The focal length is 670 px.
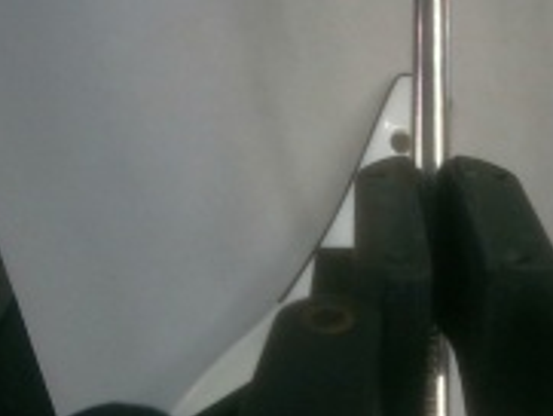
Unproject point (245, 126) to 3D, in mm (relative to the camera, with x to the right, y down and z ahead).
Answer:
(-8, -22, 179)

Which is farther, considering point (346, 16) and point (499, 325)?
point (346, 16)

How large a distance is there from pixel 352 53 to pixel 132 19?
58 mm

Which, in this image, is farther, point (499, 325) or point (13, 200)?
point (13, 200)

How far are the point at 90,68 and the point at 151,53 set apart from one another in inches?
0.63

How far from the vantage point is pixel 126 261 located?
0.596ft

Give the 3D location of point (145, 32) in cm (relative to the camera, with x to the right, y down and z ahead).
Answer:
(-3.4, -4.6, 17.8)

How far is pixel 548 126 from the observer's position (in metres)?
0.176

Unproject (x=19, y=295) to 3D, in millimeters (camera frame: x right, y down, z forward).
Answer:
(-65, 22, 183)

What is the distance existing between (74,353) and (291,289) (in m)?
0.058

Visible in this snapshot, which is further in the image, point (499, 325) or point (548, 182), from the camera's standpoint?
point (548, 182)

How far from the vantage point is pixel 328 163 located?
7.04 inches

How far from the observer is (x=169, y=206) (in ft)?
0.592

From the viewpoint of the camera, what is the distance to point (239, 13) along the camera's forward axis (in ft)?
0.581

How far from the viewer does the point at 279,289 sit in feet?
0.595

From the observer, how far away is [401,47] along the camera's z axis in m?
0.176

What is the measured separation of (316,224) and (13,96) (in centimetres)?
8.5

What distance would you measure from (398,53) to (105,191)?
86mm

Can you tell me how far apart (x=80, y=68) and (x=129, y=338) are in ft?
0.234

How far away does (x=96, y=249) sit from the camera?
0.596 feet

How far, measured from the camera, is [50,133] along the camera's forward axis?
0.180 metres
